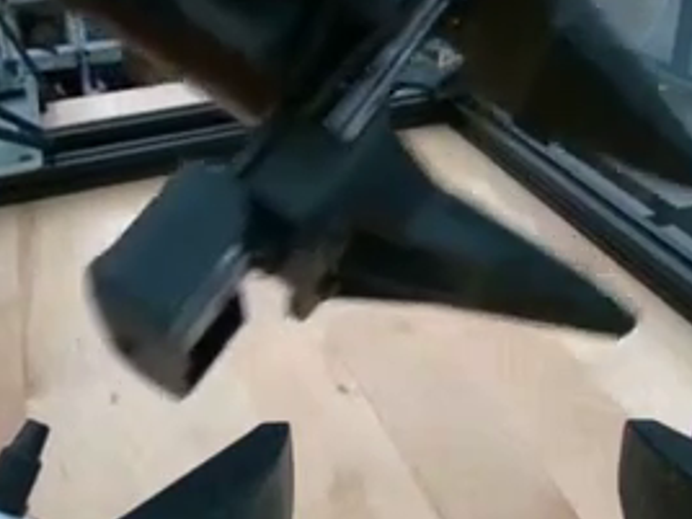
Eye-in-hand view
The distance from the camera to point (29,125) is 57.5 cm.
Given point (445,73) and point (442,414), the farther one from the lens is point (445,73).
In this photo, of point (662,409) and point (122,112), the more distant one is point (122,112).
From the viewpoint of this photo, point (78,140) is 59.2 cm away.
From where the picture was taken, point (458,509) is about 30.4 cm away.
